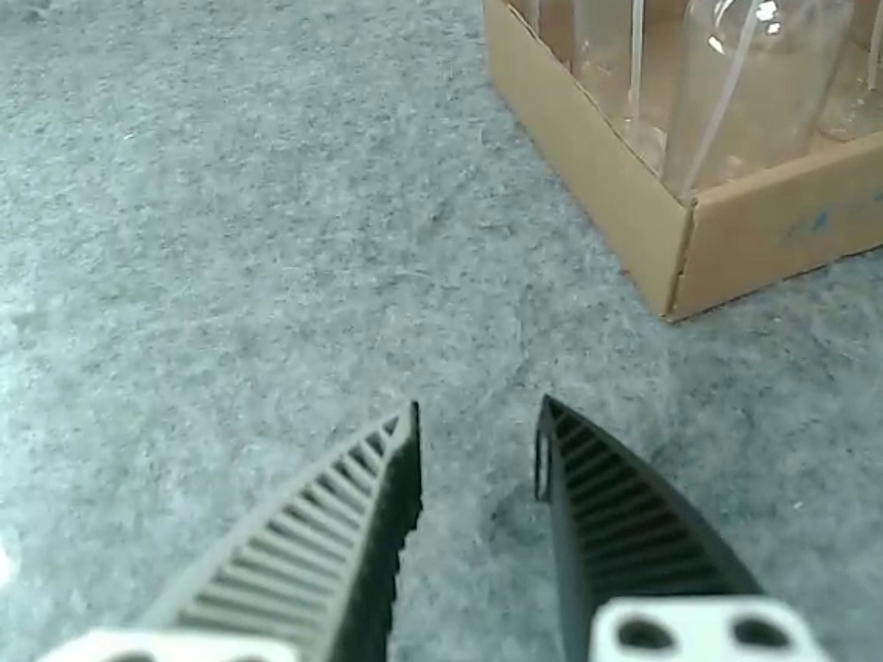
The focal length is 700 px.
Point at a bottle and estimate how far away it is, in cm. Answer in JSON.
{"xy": [768, 17], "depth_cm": 17.3}
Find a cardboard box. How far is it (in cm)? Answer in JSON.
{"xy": [751, 232], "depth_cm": 20.5}
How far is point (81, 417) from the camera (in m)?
0.229
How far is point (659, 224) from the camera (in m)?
0.207
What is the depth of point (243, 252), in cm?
27.0
